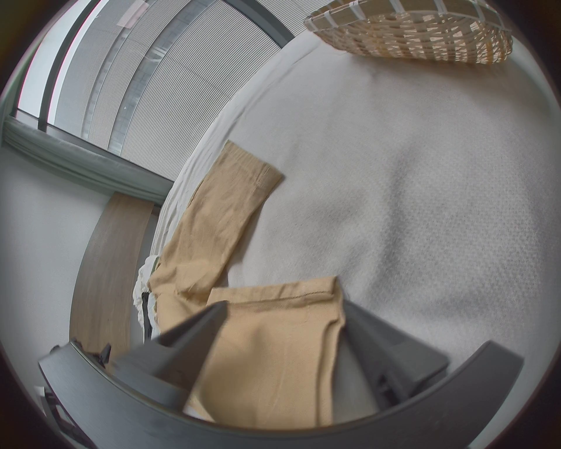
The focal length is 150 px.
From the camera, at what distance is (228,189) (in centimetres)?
21.1

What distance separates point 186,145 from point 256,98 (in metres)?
1.013

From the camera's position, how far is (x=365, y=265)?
71 mm

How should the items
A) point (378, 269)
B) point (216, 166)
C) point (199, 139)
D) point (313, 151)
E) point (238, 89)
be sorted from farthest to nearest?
point (199, 139), point (238, 89), point (216, 166), point (313, 151), point (378, 269)

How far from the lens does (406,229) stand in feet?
0.200

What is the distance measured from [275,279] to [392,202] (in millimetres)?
92

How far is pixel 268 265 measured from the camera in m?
0.119

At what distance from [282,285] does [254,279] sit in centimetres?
3.4

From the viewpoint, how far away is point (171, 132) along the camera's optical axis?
87.4 cm

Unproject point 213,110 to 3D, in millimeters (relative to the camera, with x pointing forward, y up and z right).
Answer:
(886, 835, -487)

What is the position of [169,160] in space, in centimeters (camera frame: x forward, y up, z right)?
(102.3, 52.9, -91.2)

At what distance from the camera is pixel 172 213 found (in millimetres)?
533

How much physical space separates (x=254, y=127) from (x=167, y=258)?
371 mm

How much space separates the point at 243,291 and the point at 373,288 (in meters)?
0.100

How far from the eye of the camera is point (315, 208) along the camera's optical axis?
10.4 centimetres

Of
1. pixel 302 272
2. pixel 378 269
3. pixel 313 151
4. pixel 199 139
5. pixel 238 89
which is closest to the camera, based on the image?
pixel 378 269

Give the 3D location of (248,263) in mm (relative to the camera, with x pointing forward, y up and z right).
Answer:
(137, -36, -29)

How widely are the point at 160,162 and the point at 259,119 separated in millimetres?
1263

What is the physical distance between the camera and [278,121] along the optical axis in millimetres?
188

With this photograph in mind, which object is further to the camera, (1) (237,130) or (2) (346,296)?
(1) (237,130)

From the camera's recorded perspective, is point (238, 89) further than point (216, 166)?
Yes

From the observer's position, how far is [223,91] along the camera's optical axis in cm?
81.1

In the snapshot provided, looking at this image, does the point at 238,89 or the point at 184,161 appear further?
the point at 184,161
